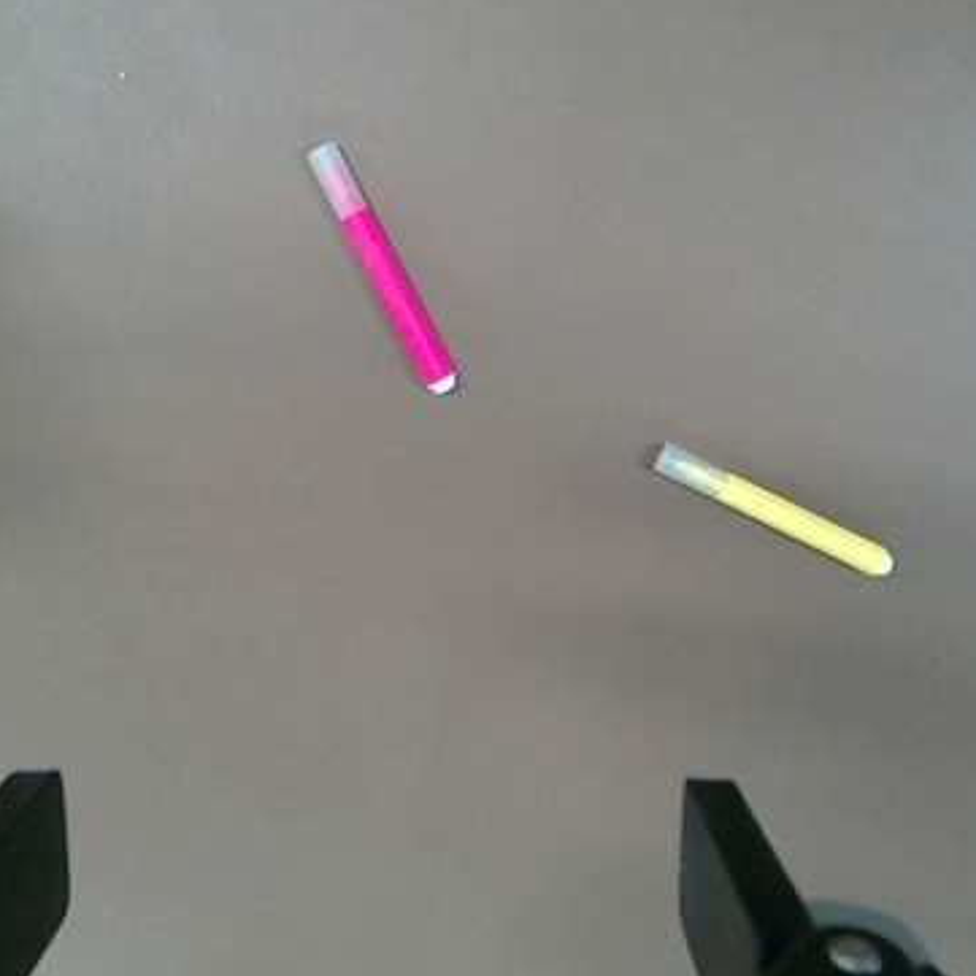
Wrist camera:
Prompt: To have a horizontal scan of the image reach the magenta-pink pen @ (379, 258) only after the yellow pen @ (679, 466), should it begin at the right or left edge?
Response: right

Prompt: Mirror the photo across its vertical centre line. From the magenta-pink pen @ (379, 258), which way is the yellow pen @ (679, 466) now, left or right?
Response: left

